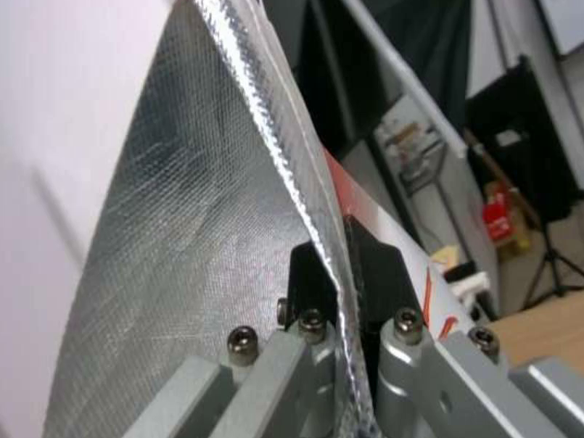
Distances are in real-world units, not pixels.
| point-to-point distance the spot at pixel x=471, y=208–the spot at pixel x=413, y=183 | 61 cm. |
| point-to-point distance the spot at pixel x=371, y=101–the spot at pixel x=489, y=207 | 161 cm. |
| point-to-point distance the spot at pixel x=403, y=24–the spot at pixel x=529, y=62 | 158 cm. |
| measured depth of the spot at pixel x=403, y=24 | 111 cm. |
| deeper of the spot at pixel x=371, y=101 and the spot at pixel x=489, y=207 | The spot at pixel x=489, y=207. |
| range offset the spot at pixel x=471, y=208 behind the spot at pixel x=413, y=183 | 36 cm. |
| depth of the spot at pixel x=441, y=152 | 191 cm. |
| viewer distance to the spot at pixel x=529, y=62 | 215 cm. |
